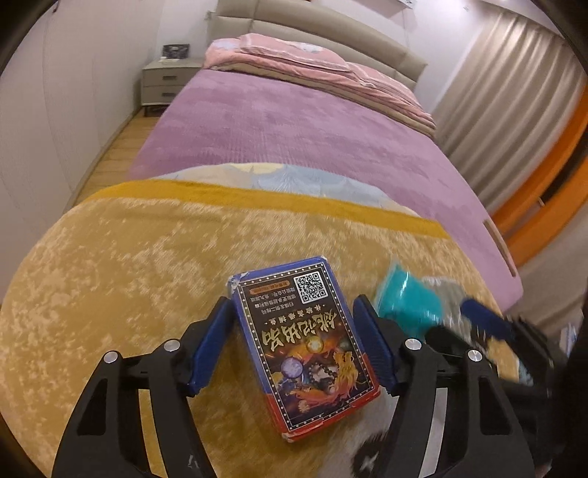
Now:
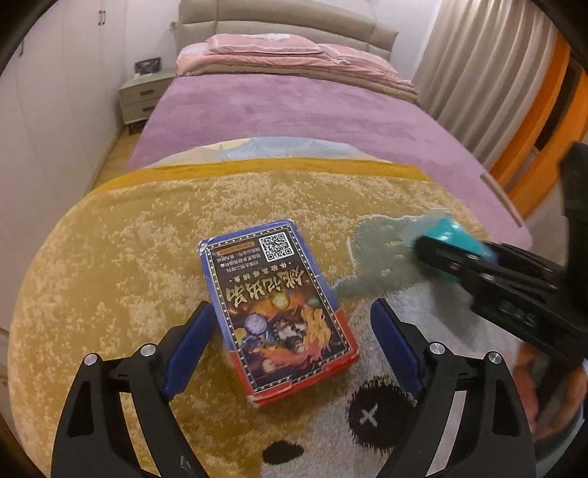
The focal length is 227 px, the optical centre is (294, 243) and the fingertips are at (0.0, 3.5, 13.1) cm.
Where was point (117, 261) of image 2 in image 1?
[127, 291]
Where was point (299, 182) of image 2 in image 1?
[334, 231]
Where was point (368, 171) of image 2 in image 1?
[397, 225]
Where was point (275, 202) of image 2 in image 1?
[309, 253]
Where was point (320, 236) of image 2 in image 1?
[350, 296]
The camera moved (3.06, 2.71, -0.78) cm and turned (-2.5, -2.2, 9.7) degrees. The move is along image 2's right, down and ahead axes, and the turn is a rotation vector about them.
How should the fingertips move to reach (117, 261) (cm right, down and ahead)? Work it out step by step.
Match in image 1: (127, 291)
Lens distortion: too large to triangulate
Depth ≈ 11.7 cm
Right of the camera ≈ -11.9 cm
Down from the camera ≈ 1.2 cm
Offset = (right, down, depth) − fingertips = (-11.9, 1.2, 11.7) − (0.0, 3.5, 13.1) = (-11.9, -2.3, -1.4) cm
Would closing now pinch that exact spot? no
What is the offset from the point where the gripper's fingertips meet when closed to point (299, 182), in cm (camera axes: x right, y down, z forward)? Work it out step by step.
Match in image 1: (334, 231)
Lens distortion: small
Without the rotation = (334, 231) rotated by (2.5, 2.2, -9.7) degrees = (340, 214)
Parallax in x = 340 − 299 = 41 px
Pixels from centre = 340 − 294 = 46 px
Depth = (focal length × move right − pixels from centre × move ahead) ÷ parallax = (227 × 3.06 − 46 × (-0.78)) ÷ 41 = (694.62 − (-35.88)) ÷ 41 = 730.5 ÷ 41 = 17.8 cm
Right of the camera ≈ 0.4 cm
Down from the camera ≈ -5.0 cm
Offset = (right, down, depth) − fingertips = (0.4, -5.0, 17.8) − (0.0, 3.5, 13.1) = (0.4, -8.5, 4.7) cm
Would closing now pinch that exact spot? no
